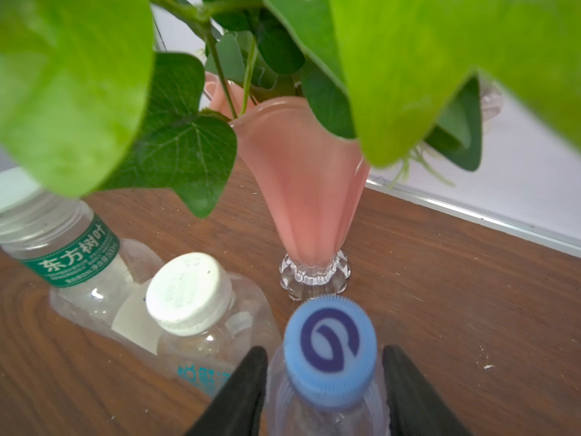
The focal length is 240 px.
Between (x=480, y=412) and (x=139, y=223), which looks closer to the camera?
(x=480, y=412)

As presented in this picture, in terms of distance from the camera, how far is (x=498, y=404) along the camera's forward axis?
21.5 cm

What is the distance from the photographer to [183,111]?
0.371 feet

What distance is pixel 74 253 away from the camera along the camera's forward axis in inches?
6.09

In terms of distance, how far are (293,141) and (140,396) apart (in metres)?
0.281

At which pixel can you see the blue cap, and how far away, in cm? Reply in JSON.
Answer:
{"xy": [329, 339], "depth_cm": 8.7}

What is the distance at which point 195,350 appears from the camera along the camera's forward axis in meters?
0.159

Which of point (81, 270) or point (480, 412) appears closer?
point (81, 270)

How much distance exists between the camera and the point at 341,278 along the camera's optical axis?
0.311 meters

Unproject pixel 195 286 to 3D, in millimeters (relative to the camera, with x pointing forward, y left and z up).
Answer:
(145, 54, -37)

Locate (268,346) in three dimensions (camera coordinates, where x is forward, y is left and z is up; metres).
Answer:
(0.180, 0.015, -0.088)

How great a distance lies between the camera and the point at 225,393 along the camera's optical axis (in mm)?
69

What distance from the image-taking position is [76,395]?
26.5cm

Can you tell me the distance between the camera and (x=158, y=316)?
138 mm

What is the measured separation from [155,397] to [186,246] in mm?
185

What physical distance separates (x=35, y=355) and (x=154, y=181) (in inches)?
12.95

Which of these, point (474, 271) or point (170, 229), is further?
point (170, 229)

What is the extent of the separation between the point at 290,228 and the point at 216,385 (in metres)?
0.119
